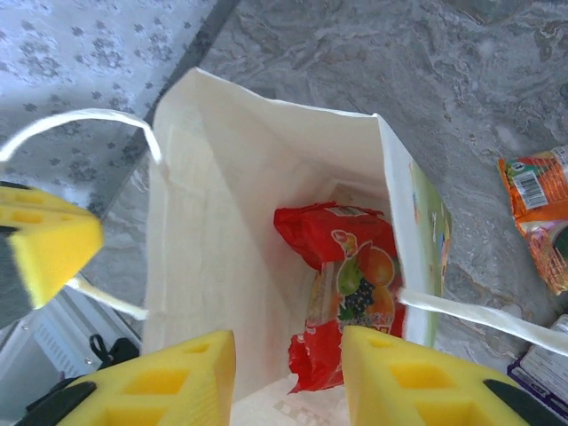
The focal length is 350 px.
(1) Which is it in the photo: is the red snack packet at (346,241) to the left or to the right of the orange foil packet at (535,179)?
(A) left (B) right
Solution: A
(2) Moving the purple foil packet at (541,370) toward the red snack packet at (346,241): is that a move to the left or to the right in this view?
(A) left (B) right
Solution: A
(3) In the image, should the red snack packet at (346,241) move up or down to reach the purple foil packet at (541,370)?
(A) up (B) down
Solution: B
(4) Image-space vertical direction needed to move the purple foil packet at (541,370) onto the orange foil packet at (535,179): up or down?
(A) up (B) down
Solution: A
